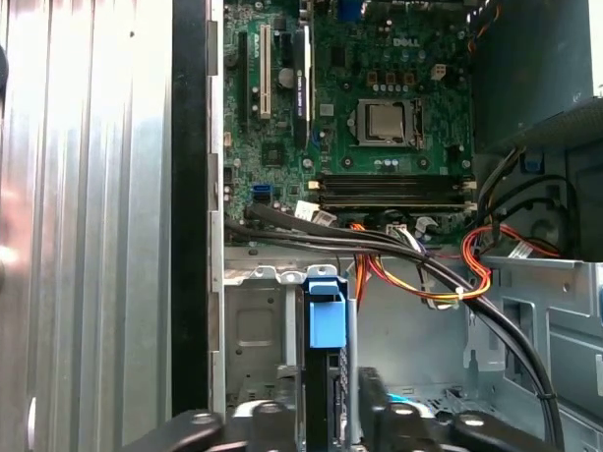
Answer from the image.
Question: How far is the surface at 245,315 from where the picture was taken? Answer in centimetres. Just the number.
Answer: 37.3

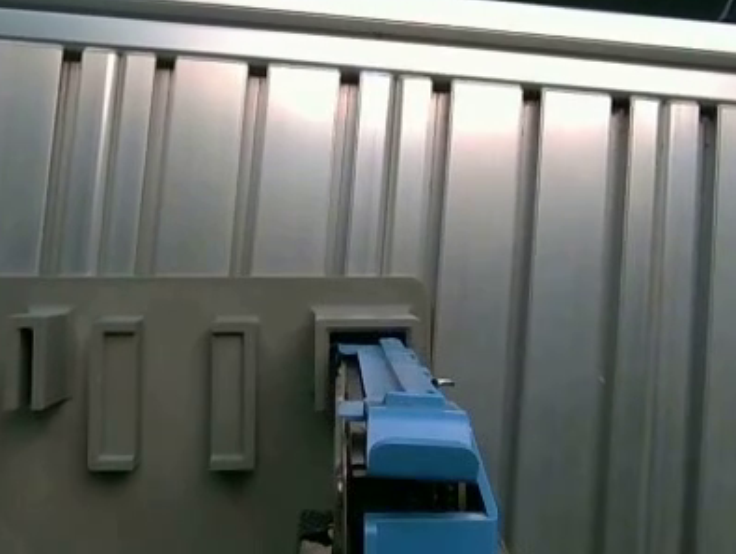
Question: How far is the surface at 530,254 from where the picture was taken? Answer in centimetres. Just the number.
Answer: 31.9

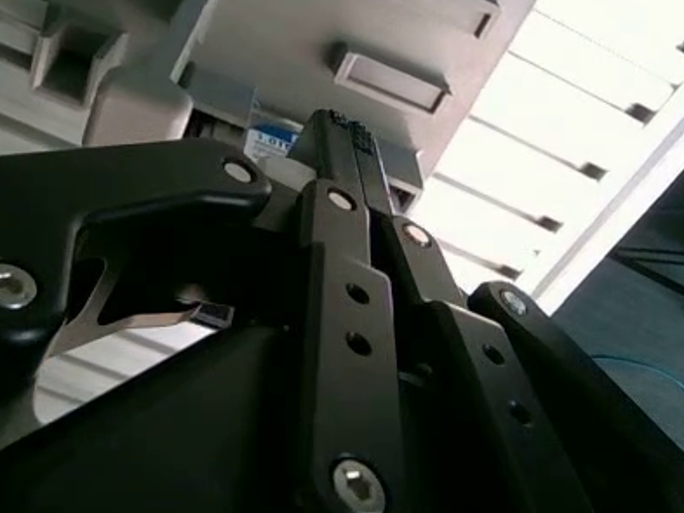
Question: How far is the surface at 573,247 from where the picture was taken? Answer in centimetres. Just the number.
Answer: 42.4

